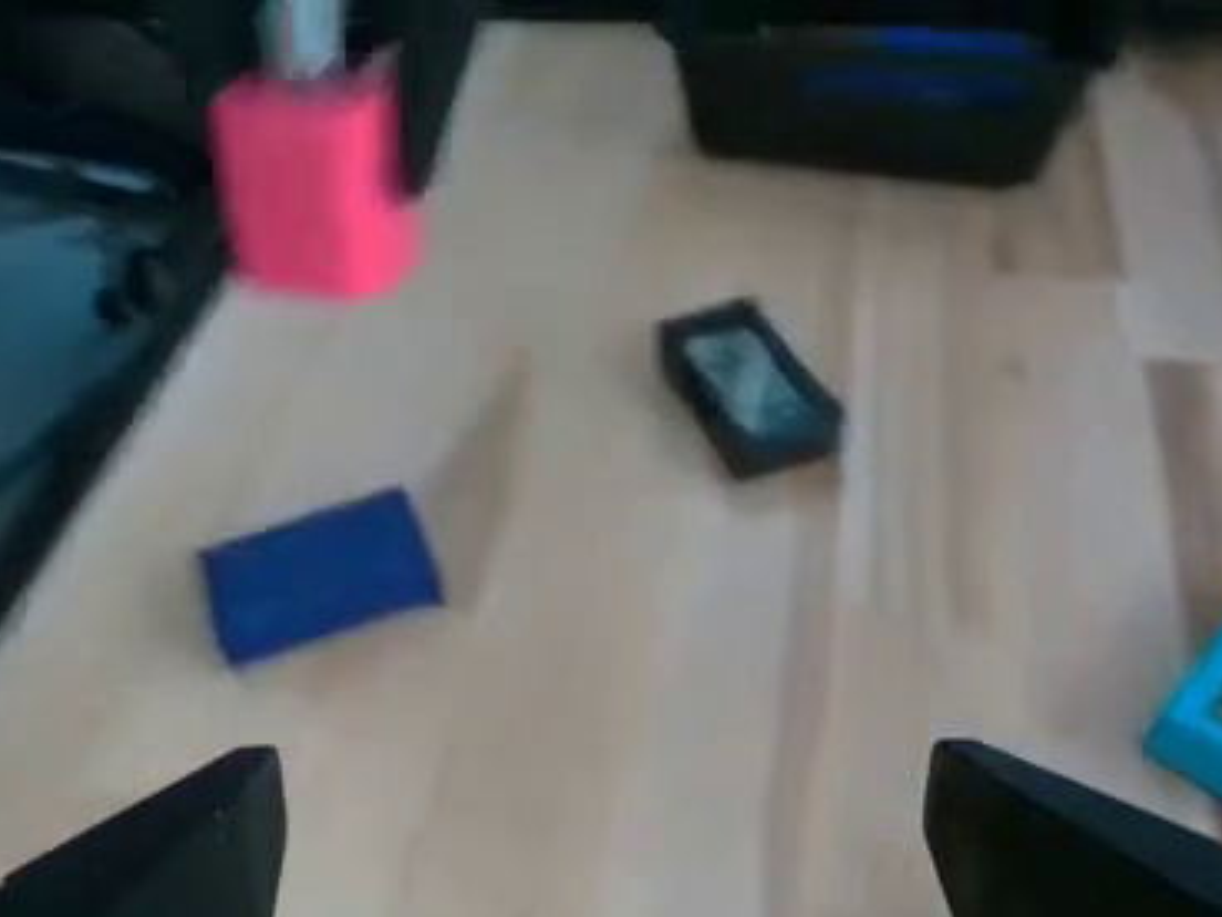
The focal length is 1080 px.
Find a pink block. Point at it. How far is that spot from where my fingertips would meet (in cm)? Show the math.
Where the fingertips would meet: pixel (632, 779), depth: about 10.9 cm
Pink block: pixel (323, 217), depth: about 21.3 cm
Ahead = object depth - fingertip depth = 21.3 - 10.9 = 10.4 cm
Right of the fingertips: about -5.1 cm
Down from the fingertips: about -9.4 cm
Total distance = sqrt(ahead^2 + right^2 + down^2) = sqrt(10.4^2 + (-5.1)^2 + (-9.4)^2) = 14.9 cm
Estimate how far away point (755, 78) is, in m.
0.39
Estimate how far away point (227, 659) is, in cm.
28.7
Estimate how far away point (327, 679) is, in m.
0.29
